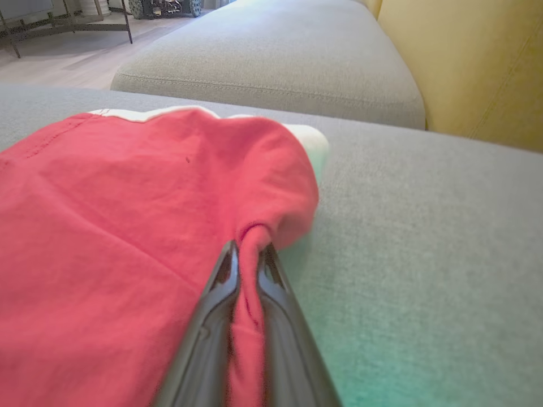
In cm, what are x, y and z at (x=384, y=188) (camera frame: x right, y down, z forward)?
(6.9, -0.9, 18.0)

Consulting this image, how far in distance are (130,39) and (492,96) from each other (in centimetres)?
226.7

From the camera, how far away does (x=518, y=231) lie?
0.533 ft

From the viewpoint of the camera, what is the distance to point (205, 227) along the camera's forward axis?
11.2 centimetres

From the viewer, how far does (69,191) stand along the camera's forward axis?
4.23 inches

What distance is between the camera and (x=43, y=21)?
2.097m

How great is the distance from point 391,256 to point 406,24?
2.726 ft

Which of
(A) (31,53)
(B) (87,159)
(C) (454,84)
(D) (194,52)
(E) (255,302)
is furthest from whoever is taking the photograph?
(A) (31,53)

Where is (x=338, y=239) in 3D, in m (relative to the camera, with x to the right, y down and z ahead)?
(0.033, 0.018, 0.142)

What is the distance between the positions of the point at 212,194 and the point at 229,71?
16.11 inches

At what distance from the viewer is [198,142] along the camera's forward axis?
0.135m

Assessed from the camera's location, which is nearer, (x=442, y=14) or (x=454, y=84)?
(x=454, y=84)

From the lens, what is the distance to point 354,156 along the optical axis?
0.691 feet

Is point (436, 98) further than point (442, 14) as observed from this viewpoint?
No

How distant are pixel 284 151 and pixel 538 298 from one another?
13.1cm

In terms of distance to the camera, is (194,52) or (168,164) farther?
(194,52)

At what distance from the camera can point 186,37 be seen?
1.848 feet

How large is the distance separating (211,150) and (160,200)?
34 mm

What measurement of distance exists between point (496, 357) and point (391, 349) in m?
0.041

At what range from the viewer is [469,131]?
16.55 inches

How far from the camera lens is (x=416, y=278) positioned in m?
0.129

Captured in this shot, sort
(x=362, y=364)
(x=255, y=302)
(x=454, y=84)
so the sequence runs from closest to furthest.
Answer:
(x=255, y=302) < (x=362, y=364) < (x=454, y=84)

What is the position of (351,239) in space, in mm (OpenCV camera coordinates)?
(40, 18, 143)
